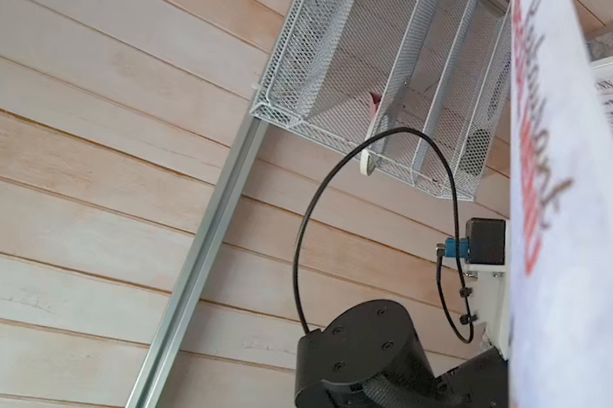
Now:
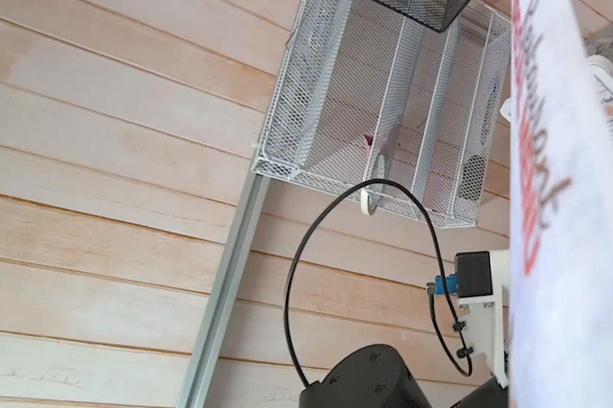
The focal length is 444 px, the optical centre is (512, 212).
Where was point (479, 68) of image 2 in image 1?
[495, 39]
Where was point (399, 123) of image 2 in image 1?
[406, 85]
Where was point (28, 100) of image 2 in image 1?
[13, 3]
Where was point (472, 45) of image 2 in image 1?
[491, 14]
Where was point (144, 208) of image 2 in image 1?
[132, 136]
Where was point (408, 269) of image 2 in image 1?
[400, 234]
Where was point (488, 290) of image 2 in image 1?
moved
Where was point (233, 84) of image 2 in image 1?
[237, 17]
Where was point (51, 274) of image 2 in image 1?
[27, 193]
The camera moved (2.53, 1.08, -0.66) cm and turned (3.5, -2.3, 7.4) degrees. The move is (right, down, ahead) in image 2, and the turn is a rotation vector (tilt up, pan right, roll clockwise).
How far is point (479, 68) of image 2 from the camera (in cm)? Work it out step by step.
Same point in image 1: (495, 39)
Lens distortion: small, but non-square pixels can throw off triangulation
Estimated depth ~ 72.9 cm
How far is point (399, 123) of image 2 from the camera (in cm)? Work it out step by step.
Same point in image 1: (406, 85)
Lens distortion: small, but non-square pixels can throw off triangulation
Estimated depth ~ 64.5 cm
